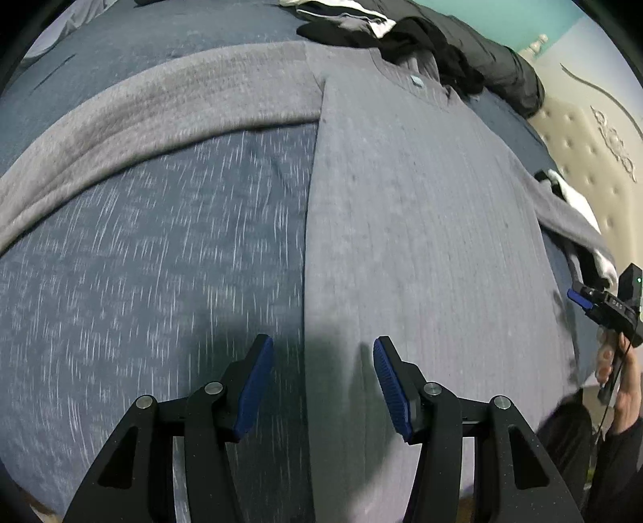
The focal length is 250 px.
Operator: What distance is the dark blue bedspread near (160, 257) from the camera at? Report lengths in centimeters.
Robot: About 14.7 cm
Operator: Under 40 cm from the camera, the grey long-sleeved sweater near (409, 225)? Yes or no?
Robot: Yes
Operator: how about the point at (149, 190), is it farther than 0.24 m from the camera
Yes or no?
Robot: No
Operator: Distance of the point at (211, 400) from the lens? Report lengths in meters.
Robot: About 0.067 m
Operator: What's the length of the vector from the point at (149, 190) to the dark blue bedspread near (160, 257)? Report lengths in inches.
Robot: About 2.3 in
